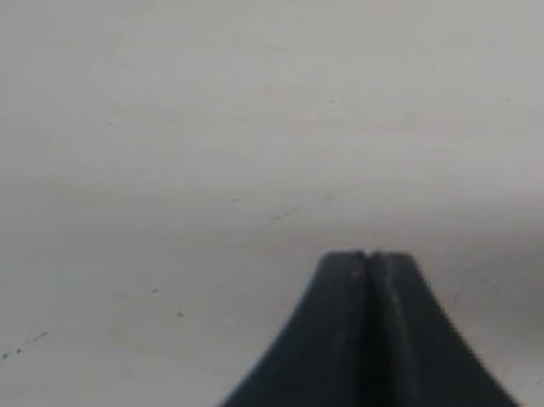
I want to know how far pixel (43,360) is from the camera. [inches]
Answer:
Roughly 12.9 inches.
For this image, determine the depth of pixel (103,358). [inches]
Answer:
Roughly 12.9 inches.
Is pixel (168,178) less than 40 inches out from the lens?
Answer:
Yes.
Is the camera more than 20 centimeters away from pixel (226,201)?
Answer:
Yes.
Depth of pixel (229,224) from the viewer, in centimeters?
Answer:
Roughly 37.8 centimeters.
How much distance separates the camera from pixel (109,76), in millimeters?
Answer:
Roughly 465 millimeters.
